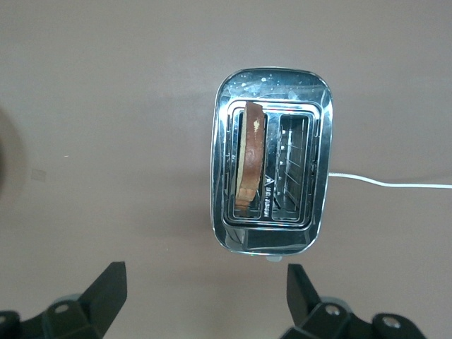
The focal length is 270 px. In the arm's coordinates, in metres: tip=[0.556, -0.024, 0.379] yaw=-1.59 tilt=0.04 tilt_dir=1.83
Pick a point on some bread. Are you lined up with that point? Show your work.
Bread: pixel (248, 155)
Spot straight below the gripper: (224, 195)
Gap right in the image: about 0.028 m
Gap up in the image: about 0.060 m
Image right, in the arm's axes = (cos(yaw), sin(yaw)) = (cos(-1.59), sin(-1.59)) = (-0.019, -1.000)
Image up, in the arm's axes = (-sin(yaw), cos(yaw)) = (1.000, -0.019)
Move = gap right * image right + gap up * image up = 0.028 * (-0.019, -1.000) + 0.060 * (1.000, -0.019) = (0.059, -0.029) m
New position = tip + move = (0.556, -0.024) + (0.059, -0.029) = (0.615, -0.053) m
Length of the move = sqrt(0.059^2 + (-0.029)^2) = 0.066 m
Lined up (within 0.02 m)? 0.066 >= 0.02, so no
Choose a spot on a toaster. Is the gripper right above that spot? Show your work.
Toaster: pixel (222, 176)
Spot straight below the gripper: (224, 195)
Gap right in the image: about -0.001 m
Gap up in the image: about 0.026 m
Image right, in the arm's axes = (cos(yaw), sin(yaw)) = (cos(-1.59), sin(-1.59)) = (-0.019, -1.000)
Image up, in the arm's axes = (-sin(yaw), cos(yaw)) = (1.000, -0.019)
Move = gap right * image right + gap up * image up = -0.001 * (-0.019, -1.000) + 0.026 * (1.000, -0.019) = (0.026, 0.001) m
New position = tip + move = (0.556, -0.024) + (0.026, 0.001) = (0.582, -0.023) m
Length of the move = sqrt(0.026^2 + 0.001^2) = 0.026 m
Lined up (within 0.02 m)? 0.026 >= 0.02, so no
